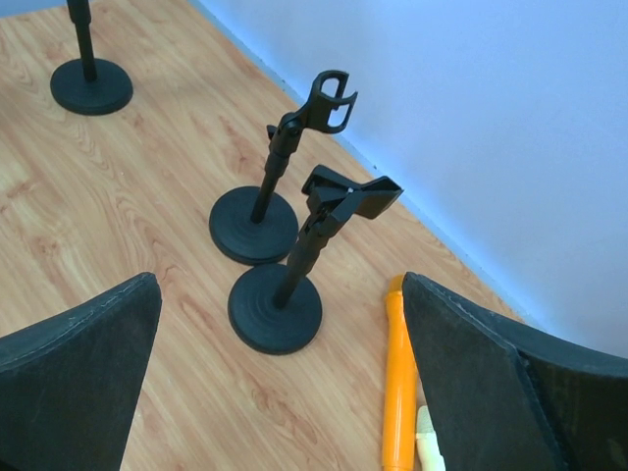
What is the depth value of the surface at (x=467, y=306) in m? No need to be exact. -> 0.11 m
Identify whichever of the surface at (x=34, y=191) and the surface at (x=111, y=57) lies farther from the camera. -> the surface at (x=111, y=57)
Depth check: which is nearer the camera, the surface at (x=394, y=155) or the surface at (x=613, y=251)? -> the surface at (x=613, y=251)
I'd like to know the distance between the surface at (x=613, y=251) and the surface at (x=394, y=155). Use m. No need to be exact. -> 0.30 m
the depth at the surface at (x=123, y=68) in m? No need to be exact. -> 0.63 m
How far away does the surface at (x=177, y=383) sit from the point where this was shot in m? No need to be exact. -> 0.42 m
